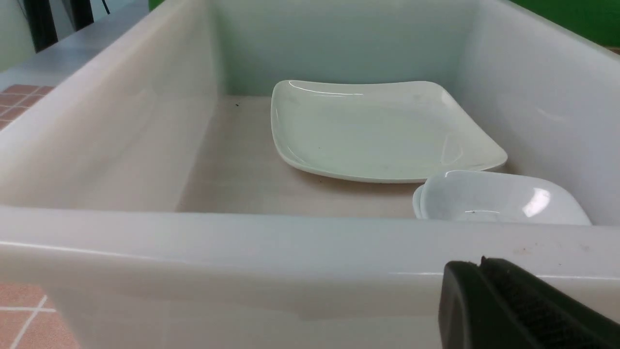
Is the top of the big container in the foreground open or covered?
Open

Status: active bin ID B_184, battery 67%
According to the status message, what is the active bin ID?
B_184

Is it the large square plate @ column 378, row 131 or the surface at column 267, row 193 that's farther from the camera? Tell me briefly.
It would be the large square plate @ column 378, row 131.

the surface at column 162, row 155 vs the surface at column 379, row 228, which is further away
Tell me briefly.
Looks like the surface at column 162, row 155.

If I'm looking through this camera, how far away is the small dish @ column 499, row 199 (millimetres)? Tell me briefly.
Roughly 386 millimetres from the viewpoint.

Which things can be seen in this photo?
A white tub, a squarish white plate, a smaller white dish, part of a tiled surface and a dark gripper.

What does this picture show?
A close view into a white basin holding a pale squarish plate and a smaller white dish, with a dark gripper tip at the lower right.

